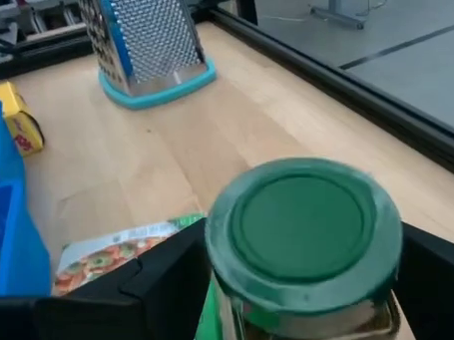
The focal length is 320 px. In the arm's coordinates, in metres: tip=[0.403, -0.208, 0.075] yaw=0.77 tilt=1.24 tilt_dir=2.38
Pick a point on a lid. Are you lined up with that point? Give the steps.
Lid: at (303, 237)
Going straight down, the gripper lands at: (303, 331)
Gap right in the picture ≈ 0.000 m
Gap up in the picture ≈ -0.027 m (measured in the arm's xy plane; from this camera angle, the point appears above the landing spot)
Picture right, in the arm's axes = (cos(yaw), sin(yaw)) = (cos(0.77), sin(0.77)) = (0.718, 0.696)
Picture up, in the arm's axes = (-sin(yaw), cos(yaw)) = (-0.696, 0.718)
Move = gap right * picture right + gap up * picture up = 0.000 * (0.718, 0.696) + (-0.027) * (-0.696, 0.718) = (0.019, -0.019) m
New position = tip + move = (0.403, -0.208) + (0.019, -0.019) = (0.422, -0.227) m
Distance to move = sqrt(0.019^2 + (-0.019)^2) = 0.027 m
Lined up (within 0.02 m)? 0.027 >= 0.02, so no
